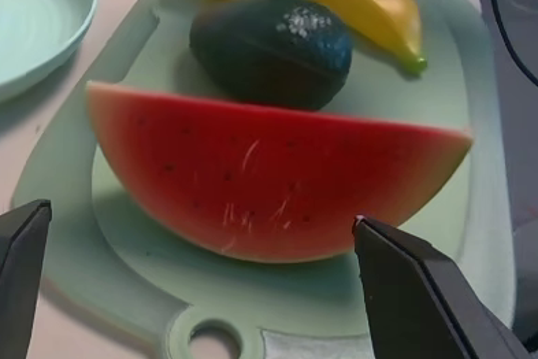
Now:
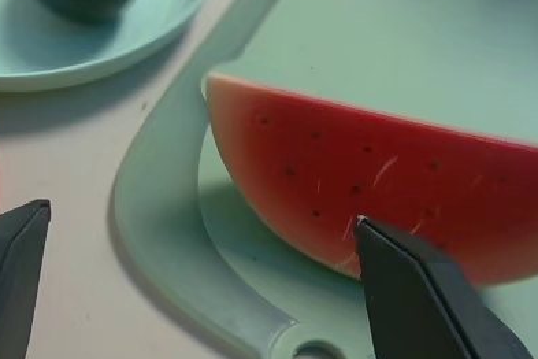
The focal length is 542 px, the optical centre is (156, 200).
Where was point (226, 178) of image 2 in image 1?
[116, 185]
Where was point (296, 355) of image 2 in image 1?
[193, 335]
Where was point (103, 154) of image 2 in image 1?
[0, 175]
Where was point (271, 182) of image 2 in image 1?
[153, 178]
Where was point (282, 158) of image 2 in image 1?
[160, 154]
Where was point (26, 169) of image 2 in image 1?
out of view
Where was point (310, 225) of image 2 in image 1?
[192, 214]
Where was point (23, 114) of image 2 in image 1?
out of view
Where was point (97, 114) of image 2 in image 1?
out of view
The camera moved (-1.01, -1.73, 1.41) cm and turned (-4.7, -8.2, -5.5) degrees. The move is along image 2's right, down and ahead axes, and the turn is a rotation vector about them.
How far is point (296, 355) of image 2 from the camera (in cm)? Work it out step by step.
In image 1: (193, 335)
Lens distortion: small
Without the rotation = (193, 335) rotated by (4.7, 8.2, 5.5) degrees = (260, 297)
Shift in y = 297 - 355 = -58 px
Pixels from centre = 297 - 200 = 97 px
Depth = (focal length * move down - pixels from centre * move ahead) / shift = (542 * (-1.73) - 97 * 1.41) / (-58) = (-937.66 - 136.77) / (-58) = -1074.43 / (-58) = 18.5 cm
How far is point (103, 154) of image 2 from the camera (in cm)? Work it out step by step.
In image 1: (0, 175)
Lens distortion: small
Without the rotation = (0, 175) rotated by (4.7, 8.2, 5.5) degrees = (85, 121)
Shift in y = 121 - 154 = -33 px
Pixels from centre = 121 - 200 = -79 px
Depth = (focal length * move down - pixels from centre * move ahead) / shift = (542 * (-1.73) - (-79) * 1.41) / (-33) = (-937.66 - (-111.39)) / (-33) = -826.27 / (-33) = 25.0 cm
